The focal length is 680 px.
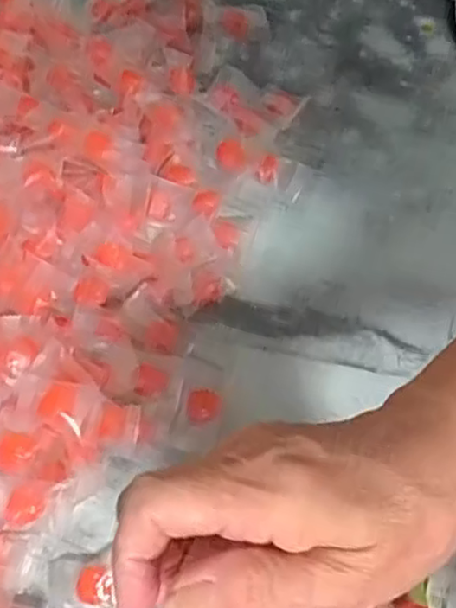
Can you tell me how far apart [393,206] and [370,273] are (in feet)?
0.184

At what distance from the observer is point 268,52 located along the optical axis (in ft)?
1.764

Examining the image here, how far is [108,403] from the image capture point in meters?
0.421

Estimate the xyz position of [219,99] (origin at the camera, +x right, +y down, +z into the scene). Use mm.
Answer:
(-6, -155, 509)

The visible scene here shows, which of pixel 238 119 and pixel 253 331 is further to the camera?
pixel 238 119

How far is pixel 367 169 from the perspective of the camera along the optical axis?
490 mm

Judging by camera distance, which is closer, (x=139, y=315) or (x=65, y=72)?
(x=139, y=315)

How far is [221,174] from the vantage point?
498 mm

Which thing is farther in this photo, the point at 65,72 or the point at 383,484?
the point at 65,72

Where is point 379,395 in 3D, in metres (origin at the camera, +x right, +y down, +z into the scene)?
(0.097, 0.058, 0.431)

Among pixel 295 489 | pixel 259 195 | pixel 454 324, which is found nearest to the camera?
pixel 295 489

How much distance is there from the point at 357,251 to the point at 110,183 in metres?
0.175

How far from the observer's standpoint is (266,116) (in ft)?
1.627

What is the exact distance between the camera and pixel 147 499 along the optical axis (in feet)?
0.699

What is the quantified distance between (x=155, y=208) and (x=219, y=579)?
304 mm

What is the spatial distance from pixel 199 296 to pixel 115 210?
0.261 ft

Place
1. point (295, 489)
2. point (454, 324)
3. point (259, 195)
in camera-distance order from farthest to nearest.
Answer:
point (259, 195) > point (454, 324) > point (295, 489)

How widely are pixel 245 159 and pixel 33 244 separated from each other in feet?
0.517

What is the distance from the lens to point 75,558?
1.344ft

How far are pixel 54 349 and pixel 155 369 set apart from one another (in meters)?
0.062

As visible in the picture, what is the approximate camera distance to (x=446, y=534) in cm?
22.2

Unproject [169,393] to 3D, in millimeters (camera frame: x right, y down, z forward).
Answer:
(-36, 55, 431)

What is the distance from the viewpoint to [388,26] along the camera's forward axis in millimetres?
542
